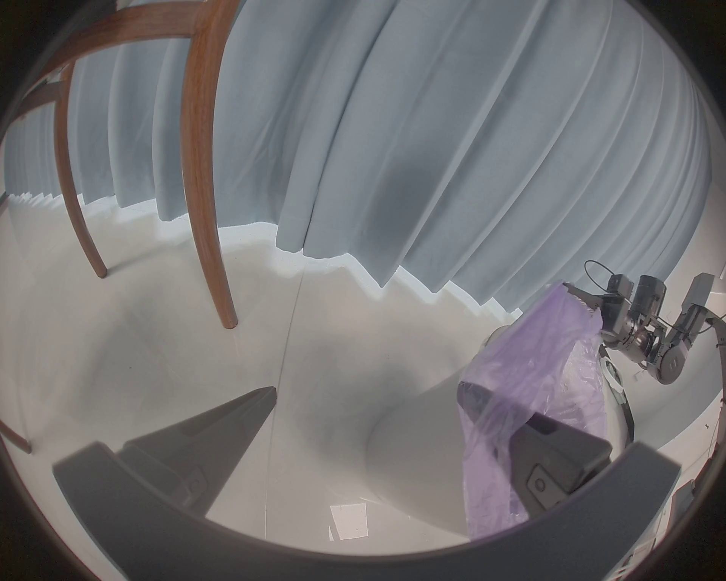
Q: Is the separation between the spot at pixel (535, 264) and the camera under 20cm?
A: Nope
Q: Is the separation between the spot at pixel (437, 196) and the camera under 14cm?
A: Nope
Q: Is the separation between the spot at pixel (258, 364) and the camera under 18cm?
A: Nope
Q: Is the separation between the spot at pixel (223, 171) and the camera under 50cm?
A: Yep
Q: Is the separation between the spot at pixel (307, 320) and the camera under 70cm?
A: Yep
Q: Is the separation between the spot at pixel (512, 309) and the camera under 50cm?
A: Nope
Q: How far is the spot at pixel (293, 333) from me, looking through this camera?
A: Around 34.4cm
